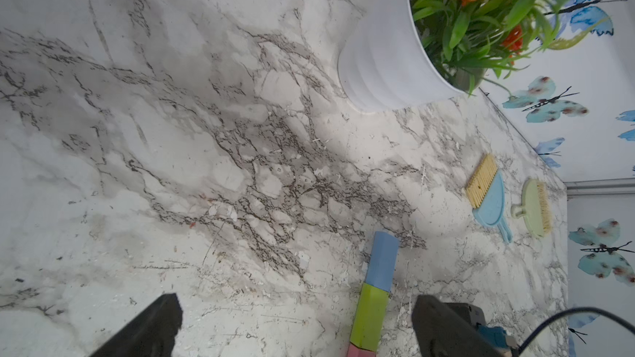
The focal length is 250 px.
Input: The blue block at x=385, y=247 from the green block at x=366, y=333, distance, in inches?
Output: 3.5
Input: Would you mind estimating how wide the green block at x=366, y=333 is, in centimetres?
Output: 3.1
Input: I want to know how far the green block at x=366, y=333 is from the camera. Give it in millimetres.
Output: 265
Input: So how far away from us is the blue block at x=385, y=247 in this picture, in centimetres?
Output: 29.5
